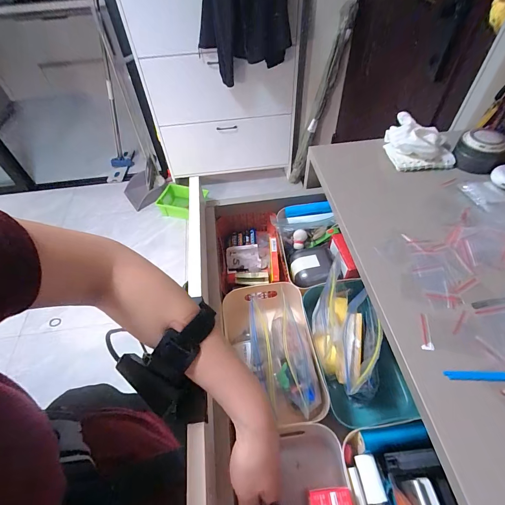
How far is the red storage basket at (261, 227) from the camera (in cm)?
58.4
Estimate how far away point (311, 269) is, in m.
0.492
